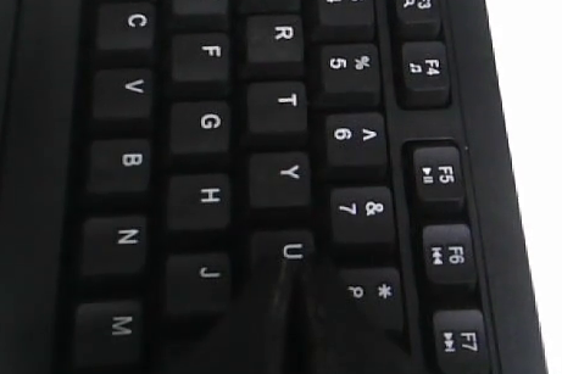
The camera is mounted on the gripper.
Input: to point at the keyboard at pixel 199,85 how must the gripper move in left right and up down
Reply in plain English.
Output: Correction is 2.3 centimetres left and 3.9 centimetres up.
Input: Given the gripper's current pointing direction, how far ahead of the fingertips is the keyboard at pixel 199,85? Reply in plain English.
Output: Approx. 4.7 centimetres.
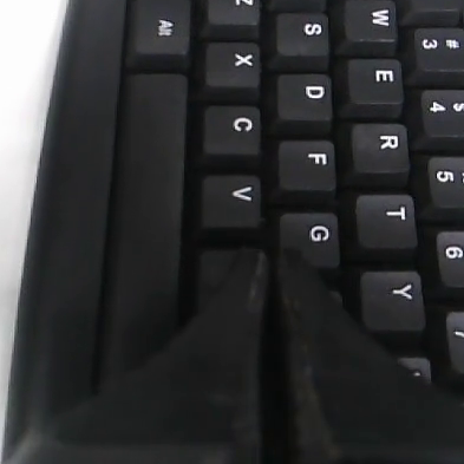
Input: to point at the key at pixel 161,20 how must the gripper move in left right and up down
Reply in plain English.
Output: Correction is 2.9 centimetres left and 5.3 centimetres up.
Input: Given the gripper's current pointing direction, how far ahead of the fingertips is the key at pixel 161,20? Reply in plain English.
Output: Approx. 6.3 centimetres.
